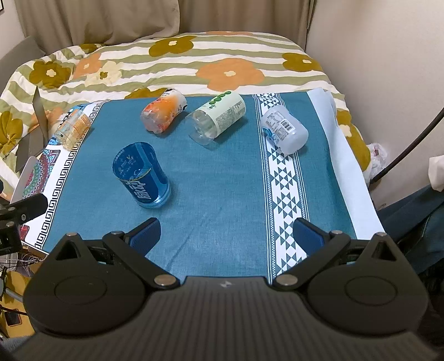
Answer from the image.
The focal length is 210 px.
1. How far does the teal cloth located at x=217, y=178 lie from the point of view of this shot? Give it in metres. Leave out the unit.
0.34
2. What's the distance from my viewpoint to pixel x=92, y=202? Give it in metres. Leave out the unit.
0.31
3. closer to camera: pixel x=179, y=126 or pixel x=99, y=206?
pixel x=99, y=206
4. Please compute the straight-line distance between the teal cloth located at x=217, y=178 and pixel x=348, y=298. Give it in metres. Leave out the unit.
0.30
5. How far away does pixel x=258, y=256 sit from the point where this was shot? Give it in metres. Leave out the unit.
0.27
